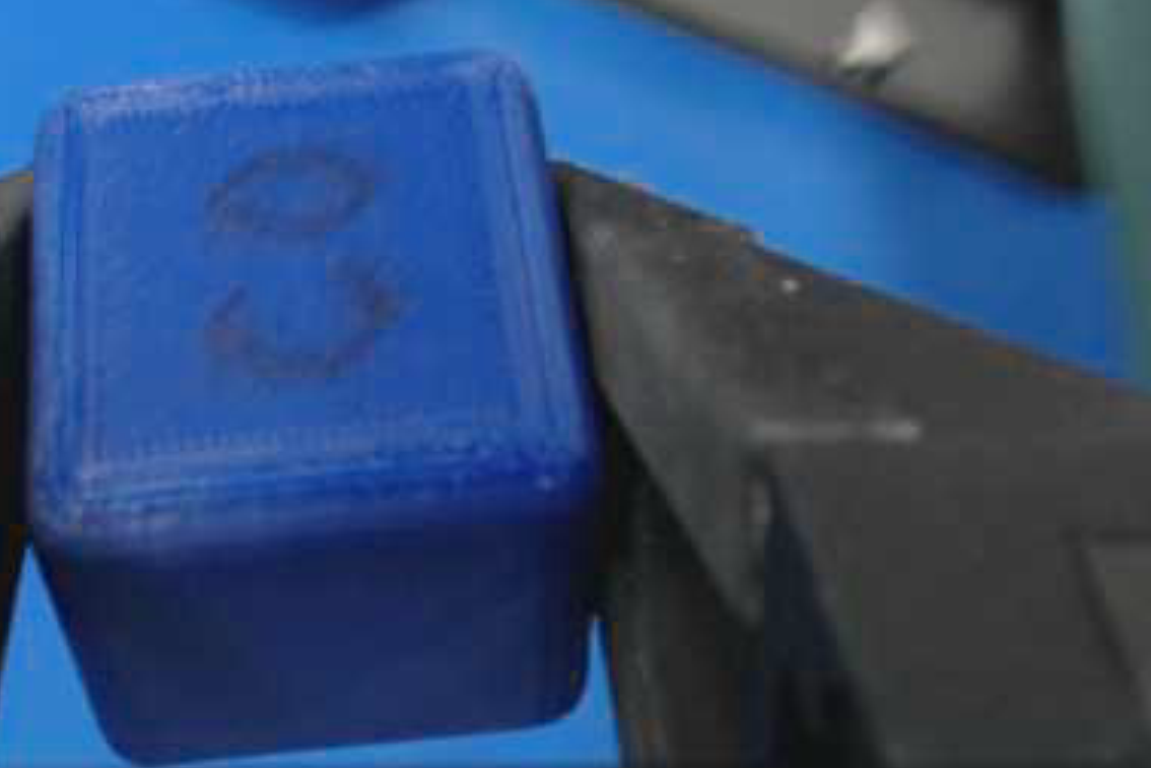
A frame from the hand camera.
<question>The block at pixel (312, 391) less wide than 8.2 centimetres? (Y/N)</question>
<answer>Y</answer>
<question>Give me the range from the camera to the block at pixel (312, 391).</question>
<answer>I'd say 12.0 centimetres.</answer>
